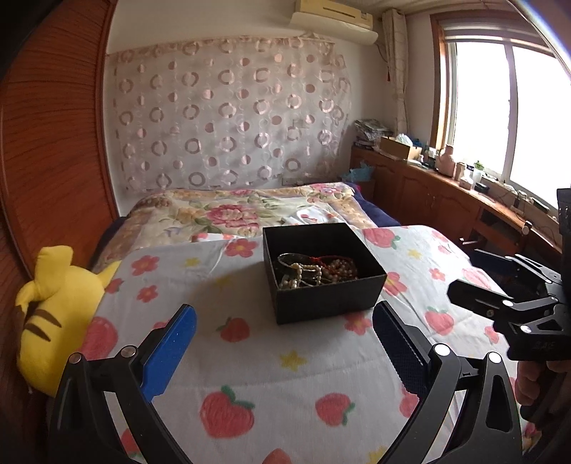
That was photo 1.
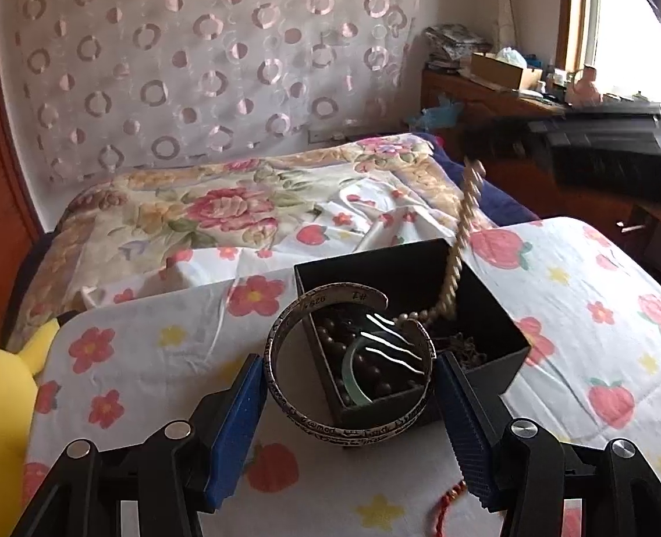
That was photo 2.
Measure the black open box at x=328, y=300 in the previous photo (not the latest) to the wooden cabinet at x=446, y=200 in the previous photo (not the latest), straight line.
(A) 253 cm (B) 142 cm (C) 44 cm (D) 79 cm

(B)

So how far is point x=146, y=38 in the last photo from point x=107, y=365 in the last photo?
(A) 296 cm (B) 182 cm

(B)

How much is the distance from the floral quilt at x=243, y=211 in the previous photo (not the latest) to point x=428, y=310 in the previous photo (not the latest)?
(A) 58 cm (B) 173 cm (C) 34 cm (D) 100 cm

(D)

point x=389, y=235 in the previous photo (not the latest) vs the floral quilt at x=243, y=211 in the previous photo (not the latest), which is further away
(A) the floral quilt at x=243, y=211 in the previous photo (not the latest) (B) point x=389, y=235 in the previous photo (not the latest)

(A)

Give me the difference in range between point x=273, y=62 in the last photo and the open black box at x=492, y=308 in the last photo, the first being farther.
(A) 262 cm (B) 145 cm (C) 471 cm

(B)

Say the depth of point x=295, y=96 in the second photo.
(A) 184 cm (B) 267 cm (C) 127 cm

(A)

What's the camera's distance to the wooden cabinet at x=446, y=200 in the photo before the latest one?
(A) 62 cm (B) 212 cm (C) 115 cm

(C)

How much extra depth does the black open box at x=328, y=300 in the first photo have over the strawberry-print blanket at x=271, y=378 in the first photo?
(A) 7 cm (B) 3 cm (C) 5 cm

(C)

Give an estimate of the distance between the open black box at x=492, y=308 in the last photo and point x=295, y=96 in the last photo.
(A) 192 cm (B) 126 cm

(A)

